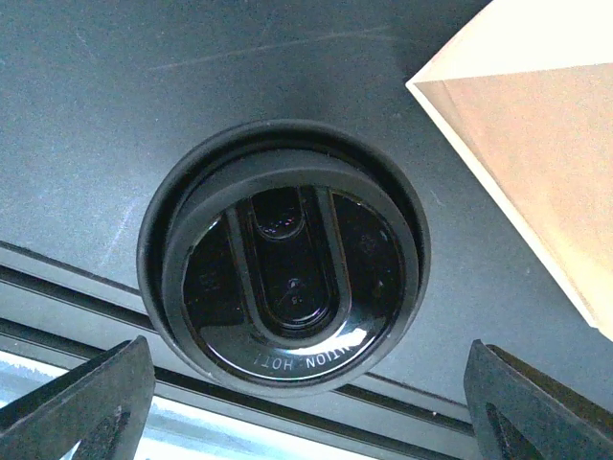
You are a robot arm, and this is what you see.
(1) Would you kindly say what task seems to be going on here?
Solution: The gripper seems to be positioned to grasp the round, black-lidded item between its fingers.
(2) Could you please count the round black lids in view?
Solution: There is one round black lid.
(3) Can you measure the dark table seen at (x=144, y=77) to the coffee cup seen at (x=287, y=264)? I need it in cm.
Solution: ~13.2 cm
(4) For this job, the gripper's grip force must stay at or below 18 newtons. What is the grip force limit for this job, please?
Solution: 18 newtons.
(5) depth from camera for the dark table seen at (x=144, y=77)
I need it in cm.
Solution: ~17.9 cm
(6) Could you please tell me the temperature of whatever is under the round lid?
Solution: Sorry, the photo can't show that.
